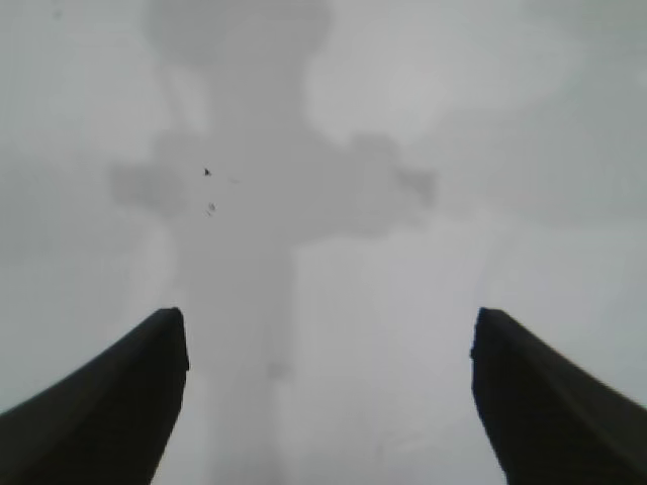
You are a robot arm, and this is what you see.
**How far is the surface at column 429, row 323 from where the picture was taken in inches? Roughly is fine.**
~12 in

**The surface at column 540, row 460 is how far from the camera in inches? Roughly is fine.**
~4 in

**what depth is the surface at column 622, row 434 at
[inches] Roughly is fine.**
~3 in

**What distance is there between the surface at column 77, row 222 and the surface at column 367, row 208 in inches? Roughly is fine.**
~7 in

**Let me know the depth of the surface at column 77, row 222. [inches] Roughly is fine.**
~12 in

